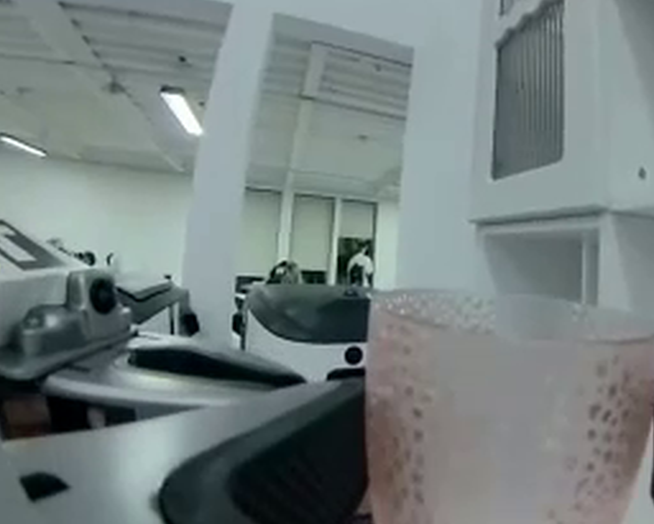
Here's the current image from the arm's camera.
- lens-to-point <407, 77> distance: 2.6 m
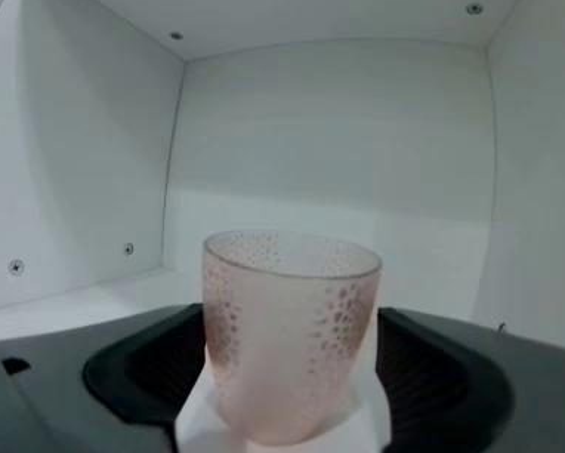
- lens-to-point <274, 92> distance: 0.2 m
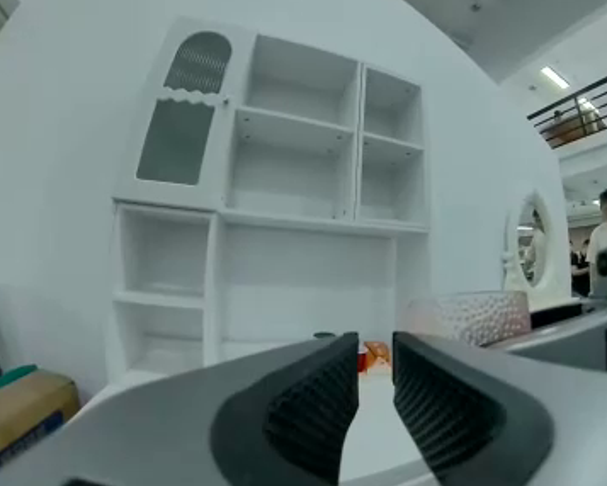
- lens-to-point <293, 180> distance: 1.0 m
